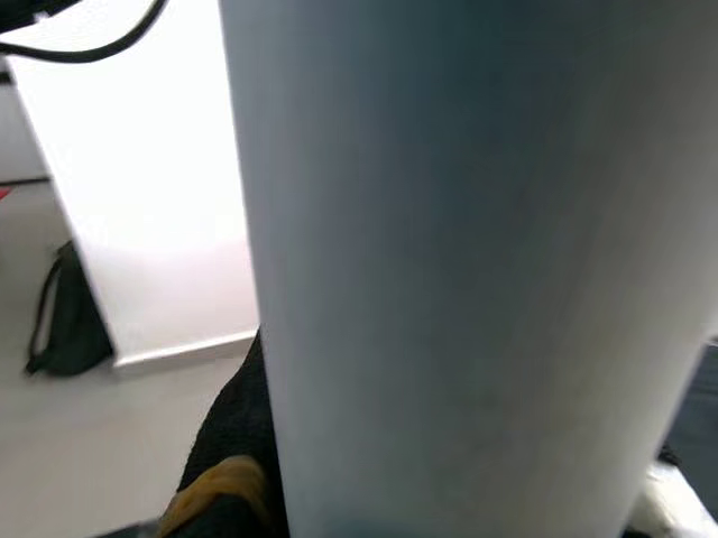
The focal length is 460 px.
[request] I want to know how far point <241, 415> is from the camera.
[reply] 6.9 cm.
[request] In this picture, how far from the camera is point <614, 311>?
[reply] 4.9 cm.
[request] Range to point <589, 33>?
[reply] 4.0 cm.
